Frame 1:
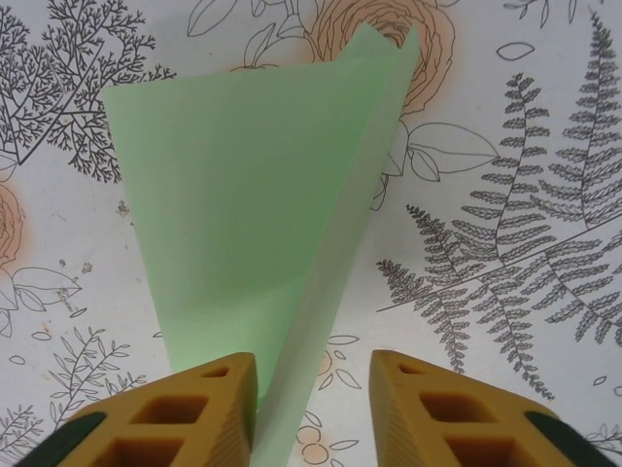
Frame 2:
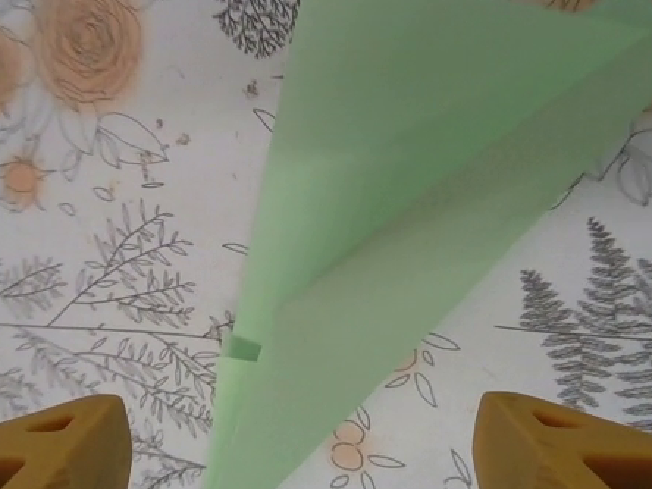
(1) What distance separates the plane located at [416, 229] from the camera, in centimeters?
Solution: 14.8 cm
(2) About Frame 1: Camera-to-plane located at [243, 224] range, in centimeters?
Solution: 11.9 cm
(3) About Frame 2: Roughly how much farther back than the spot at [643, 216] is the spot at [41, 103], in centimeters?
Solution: 4.4 cm
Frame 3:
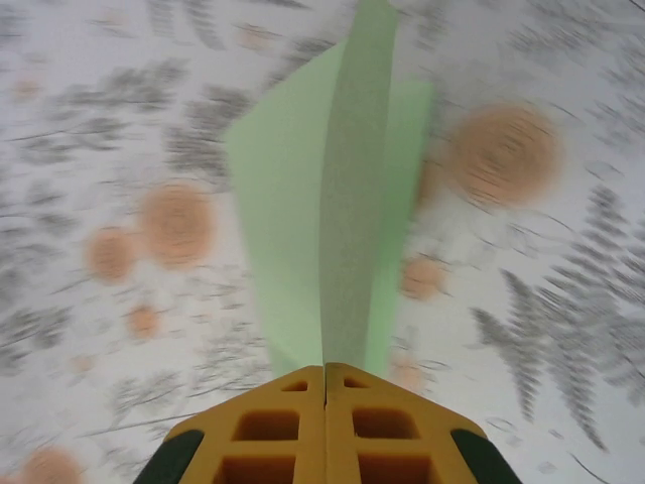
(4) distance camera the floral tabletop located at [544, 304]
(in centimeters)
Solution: 15.3 cm
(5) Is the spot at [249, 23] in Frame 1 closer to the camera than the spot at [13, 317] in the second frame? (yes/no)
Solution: Yes
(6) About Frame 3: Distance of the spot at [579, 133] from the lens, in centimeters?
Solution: 14.5 cm
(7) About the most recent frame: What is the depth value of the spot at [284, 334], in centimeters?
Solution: 18.2 cm
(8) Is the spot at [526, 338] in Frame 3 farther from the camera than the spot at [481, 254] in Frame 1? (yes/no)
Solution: Yes
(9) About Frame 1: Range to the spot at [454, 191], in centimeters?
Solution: 11.2 cm
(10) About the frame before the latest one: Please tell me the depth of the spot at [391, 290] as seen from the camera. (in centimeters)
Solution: 15.4 cm
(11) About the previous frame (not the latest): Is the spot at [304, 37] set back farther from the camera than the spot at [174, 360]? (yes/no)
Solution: No
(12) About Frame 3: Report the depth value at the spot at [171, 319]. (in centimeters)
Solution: 19.6 cm
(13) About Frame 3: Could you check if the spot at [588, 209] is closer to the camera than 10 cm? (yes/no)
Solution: No
